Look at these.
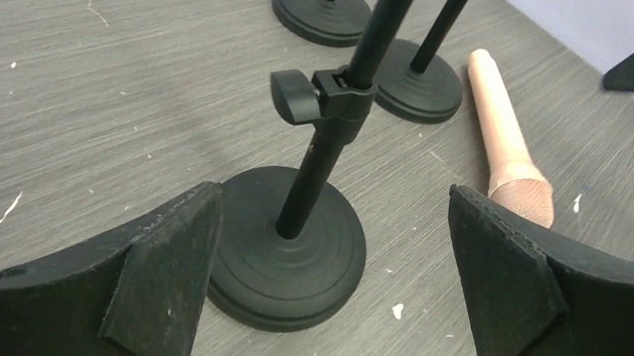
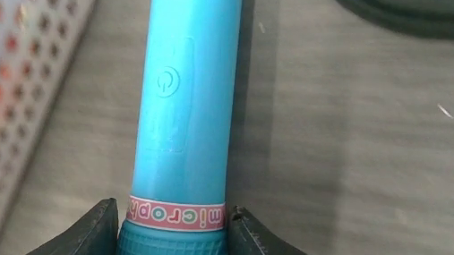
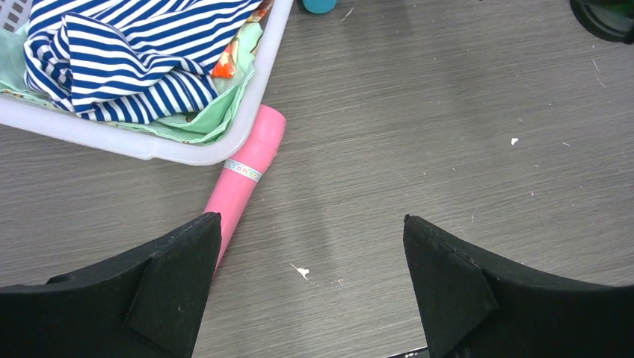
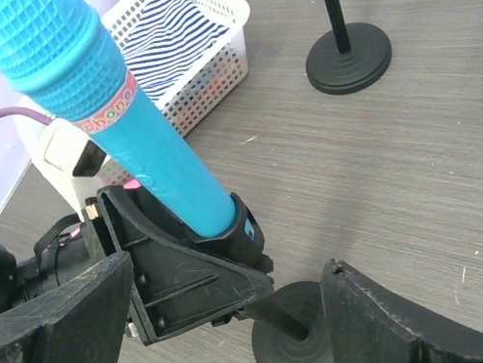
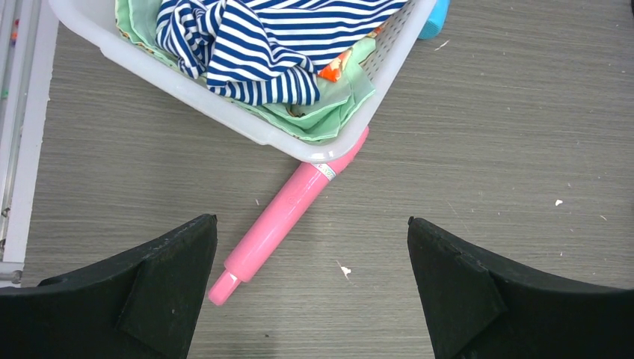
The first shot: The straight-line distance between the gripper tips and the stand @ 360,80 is 51 mm.
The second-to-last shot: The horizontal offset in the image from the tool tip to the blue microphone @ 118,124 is 47 mm to the left.
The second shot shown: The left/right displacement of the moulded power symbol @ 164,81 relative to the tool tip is 2 mm to the left.
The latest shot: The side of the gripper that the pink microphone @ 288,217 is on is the left.
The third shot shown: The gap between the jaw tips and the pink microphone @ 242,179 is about 162 mm.
